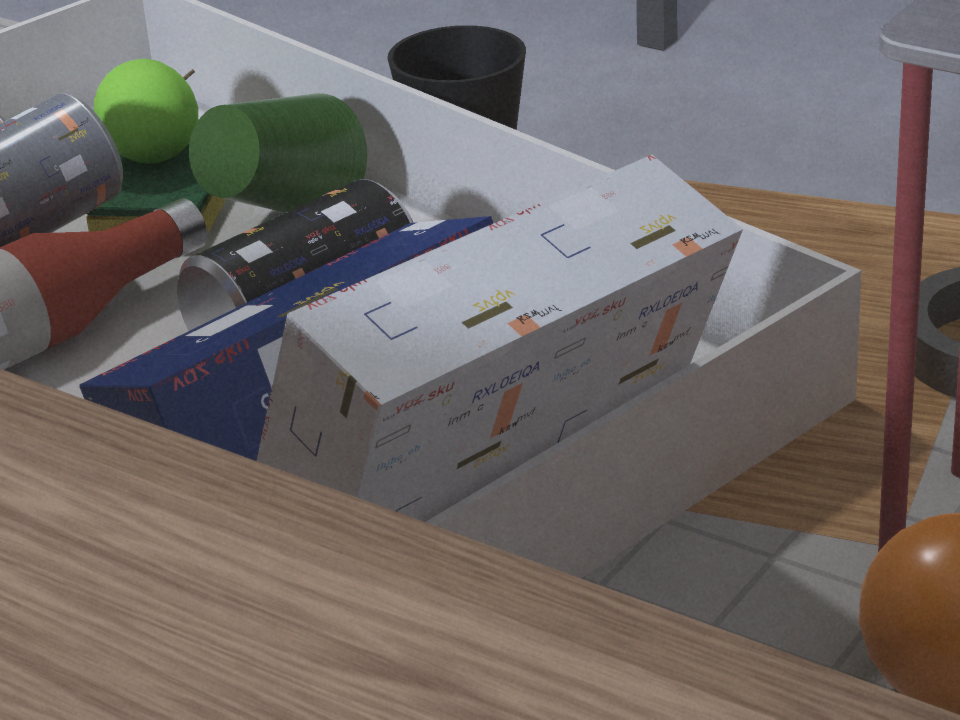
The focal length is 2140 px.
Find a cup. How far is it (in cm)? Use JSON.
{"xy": [278, 150], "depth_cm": 120.0}
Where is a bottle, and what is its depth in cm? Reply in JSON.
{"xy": [83, 274], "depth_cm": 114.6}
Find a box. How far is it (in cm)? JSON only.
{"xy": [497, 342], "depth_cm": 84.3}
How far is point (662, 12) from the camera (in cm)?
338.5
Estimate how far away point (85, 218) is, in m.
1.295
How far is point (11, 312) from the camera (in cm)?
111.8
